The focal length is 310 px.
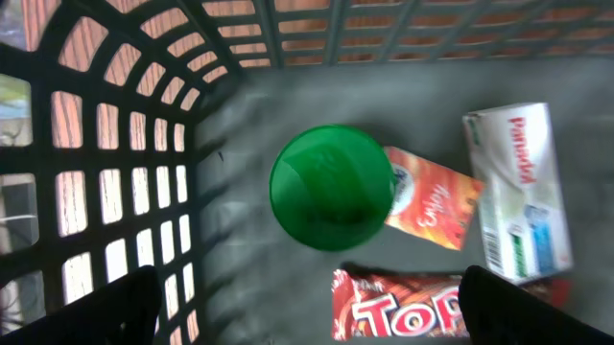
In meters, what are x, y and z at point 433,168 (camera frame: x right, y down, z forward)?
(0.086, -0.003, 0.215)

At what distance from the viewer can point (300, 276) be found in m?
0.245

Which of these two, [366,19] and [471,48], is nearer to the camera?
[366,19]

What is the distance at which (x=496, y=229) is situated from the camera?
0.748ft

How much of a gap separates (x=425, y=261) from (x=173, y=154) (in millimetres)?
203

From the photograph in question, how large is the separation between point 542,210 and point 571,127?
0.078 meters

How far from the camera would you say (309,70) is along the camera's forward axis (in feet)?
0.776

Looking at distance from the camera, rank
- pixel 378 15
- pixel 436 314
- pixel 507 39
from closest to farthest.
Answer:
pixel 378 15, pixel 507 39, pixel 436 314

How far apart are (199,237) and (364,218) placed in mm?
138

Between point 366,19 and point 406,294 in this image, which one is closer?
point 366,19

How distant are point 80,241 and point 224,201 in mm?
116

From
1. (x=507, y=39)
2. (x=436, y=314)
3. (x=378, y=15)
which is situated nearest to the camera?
(x=378, y=15)

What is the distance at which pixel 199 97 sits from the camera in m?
0.221

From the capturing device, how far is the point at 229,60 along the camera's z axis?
0.664 feet

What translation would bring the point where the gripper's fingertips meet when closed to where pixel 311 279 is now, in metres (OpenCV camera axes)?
(0.003, 0.050, 0.150)

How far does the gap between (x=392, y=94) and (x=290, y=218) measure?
5.54 inches

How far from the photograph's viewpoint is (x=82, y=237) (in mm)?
129

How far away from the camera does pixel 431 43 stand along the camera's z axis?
7.93 inches

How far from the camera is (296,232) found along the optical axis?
15.7 centimetres

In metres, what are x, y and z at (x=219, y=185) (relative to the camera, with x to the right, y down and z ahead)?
(-0.069, 0.010, 0.239)

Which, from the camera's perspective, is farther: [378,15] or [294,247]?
[294,247]

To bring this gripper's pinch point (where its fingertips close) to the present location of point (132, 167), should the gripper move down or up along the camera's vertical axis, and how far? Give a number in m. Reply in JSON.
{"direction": "up", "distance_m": 0.037}

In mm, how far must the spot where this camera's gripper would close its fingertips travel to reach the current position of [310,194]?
65

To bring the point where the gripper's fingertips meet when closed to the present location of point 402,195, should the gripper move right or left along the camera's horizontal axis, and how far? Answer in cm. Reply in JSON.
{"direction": "right", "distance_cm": 6.5}

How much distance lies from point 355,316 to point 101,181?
18.3 cm

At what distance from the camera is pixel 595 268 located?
248mm

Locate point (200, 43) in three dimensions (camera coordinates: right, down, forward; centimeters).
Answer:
(-6.2, -7.5, 17.9)
